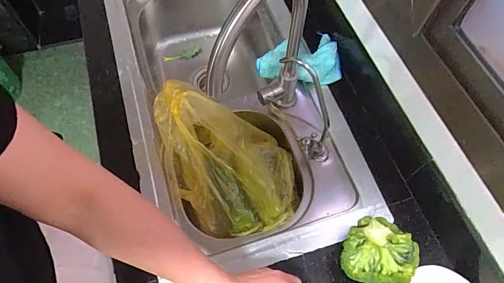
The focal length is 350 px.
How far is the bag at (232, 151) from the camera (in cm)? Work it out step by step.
Edges: (152, 113), (295, 204)
Physical size ≈ 31.6 cm
Size in pixels = √((295 − 152)² + (204 − 113)²) = 169 px
Distance = focal length × physical size / size in pixels = 350 × 31.6 / 169 = 65.4 cm
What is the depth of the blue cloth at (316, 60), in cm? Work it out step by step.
Edges: (256, 69), (339, 56)
Physical size ≈ 18.8 cm
Size in pixels = √((339 − 256)² + (69 − 56)²) = 84 px
Distance = focal length × physical size / size in pixels = 350 × 18.8 / 84 = 78.3 cm
